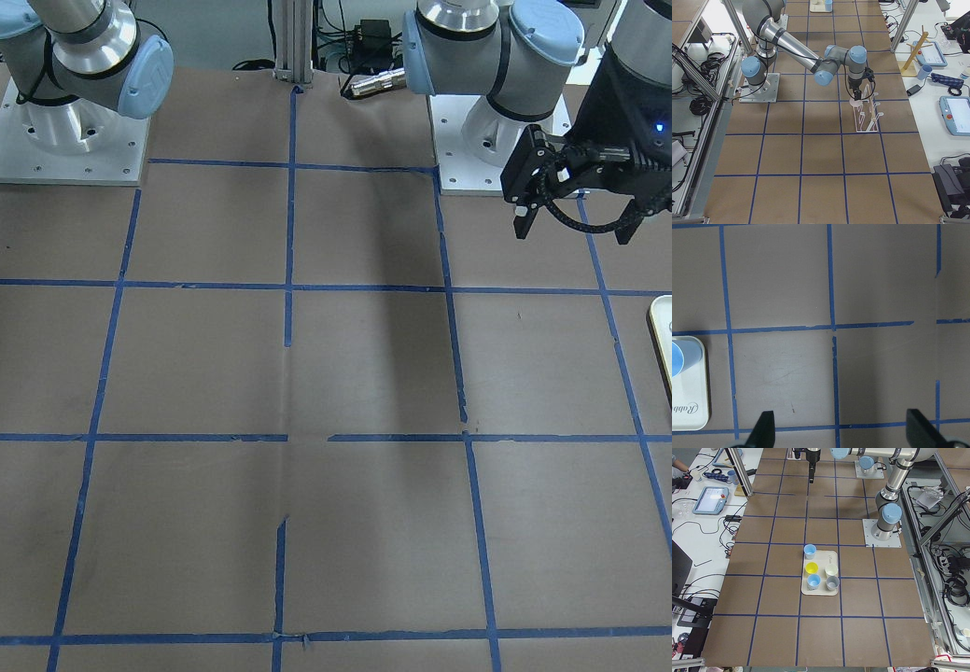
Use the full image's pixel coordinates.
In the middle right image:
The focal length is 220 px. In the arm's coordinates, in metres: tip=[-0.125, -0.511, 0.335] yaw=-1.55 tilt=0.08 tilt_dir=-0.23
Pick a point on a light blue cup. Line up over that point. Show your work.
Light blue cup: pixel (679, 363)
Going straight down, the gripper lands at: (826, 356)
Error right in the image: about -0.297 m
Error up in the image: about -0.001 m
Image right, in the arm's axes = (cos(yaw), sin(yaw)) = (cos(-1.55), sin(-1.55)) = (0.021, -1.000)
Image up, in the arm's axes = (-sin(yaw), cos(yaw)) = (1.000, 0.021)
Move = error right * image right + error up * image up = -0.297 * (0.021, -1.000) + (-0.001) * (1.000, 0.021) = (-0.007, 0.297) m
New position = tip + move = (-0.125, -0.511) + (-0.007, 0.297) = (-0.132, -0.214) m
Length of the move = sqrt((-0.007)^2 + 0.297^2) = 0.297 m
Lined up already (within 0.02 m)? 0.297 >= 0.02, so no
